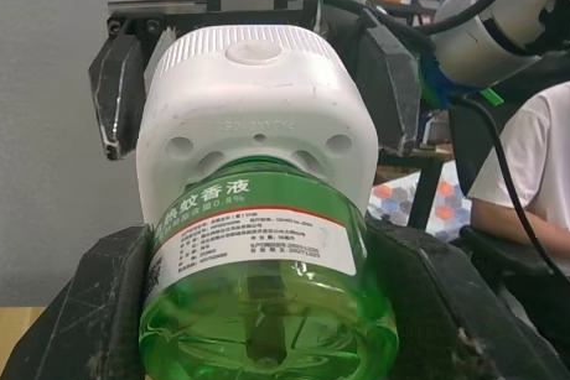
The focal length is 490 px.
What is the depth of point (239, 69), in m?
0.101
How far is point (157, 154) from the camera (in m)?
0.100
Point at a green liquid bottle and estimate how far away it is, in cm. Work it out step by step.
Location: (269, 321)
Opposite edges: (146, 288), (376, 288)
Size in pixels = 376 - 146 = 230 px
Real size ≈ 3.4 cm
Depth = focal length × real size / size in pixels = 490 × 3.4 / 230 = 7.2 cm
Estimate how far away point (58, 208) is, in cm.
62.4
